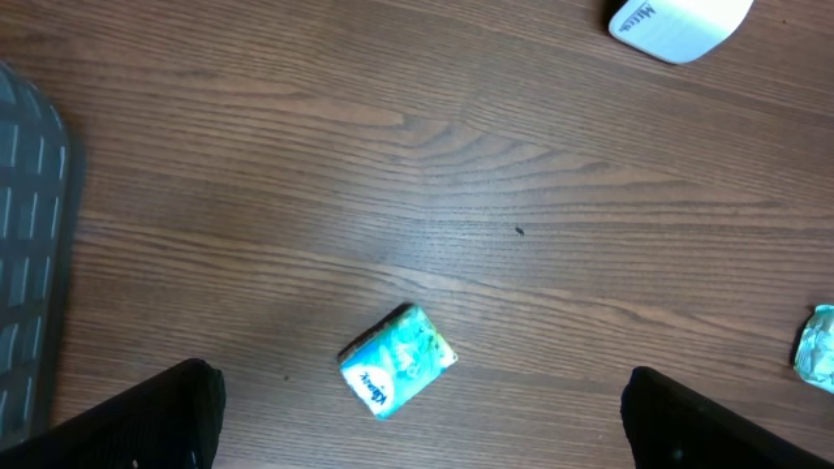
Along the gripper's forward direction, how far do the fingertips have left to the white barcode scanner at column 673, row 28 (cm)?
31.3 cm.

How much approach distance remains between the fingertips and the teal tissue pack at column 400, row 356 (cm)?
16.9 cm.

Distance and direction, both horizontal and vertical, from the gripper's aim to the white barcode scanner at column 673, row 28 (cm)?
Right by 20.8 cm / up by 7.4 cm.

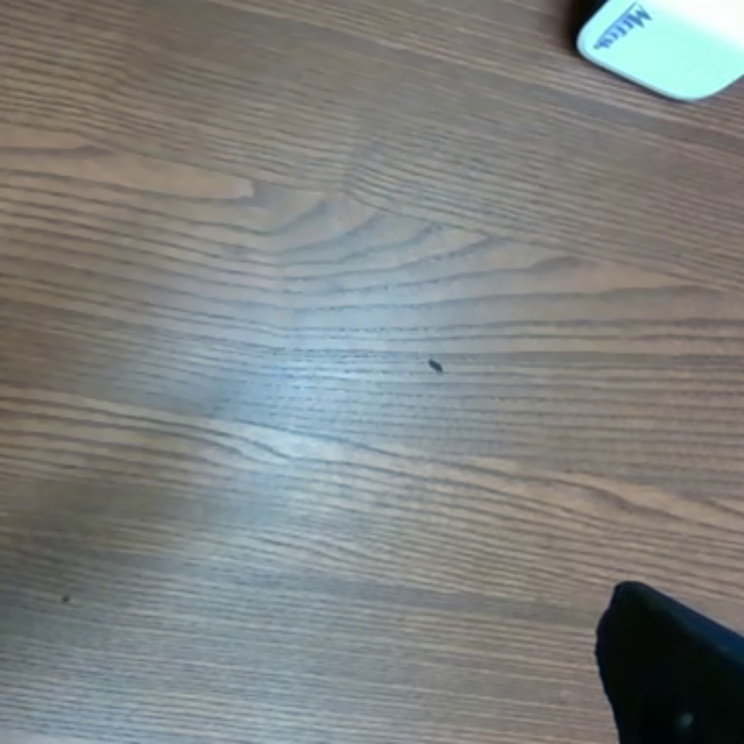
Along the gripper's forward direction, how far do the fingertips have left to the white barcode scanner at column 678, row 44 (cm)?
31.3 cm.

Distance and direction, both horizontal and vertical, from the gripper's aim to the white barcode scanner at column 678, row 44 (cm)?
Right by 20.8 cm / up by 7.4 cm.

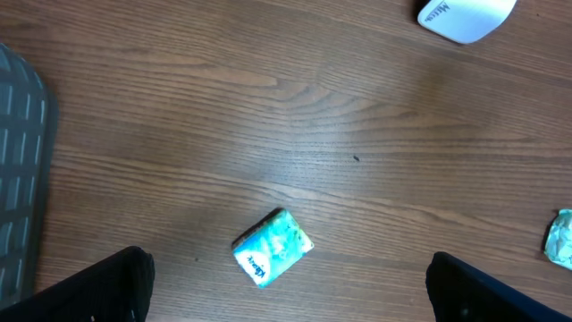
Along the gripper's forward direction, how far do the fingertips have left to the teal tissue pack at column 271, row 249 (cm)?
16.6 cm.

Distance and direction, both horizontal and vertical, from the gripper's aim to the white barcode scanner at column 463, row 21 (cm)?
Right by 21.2 cm / up by 7.2 cm.

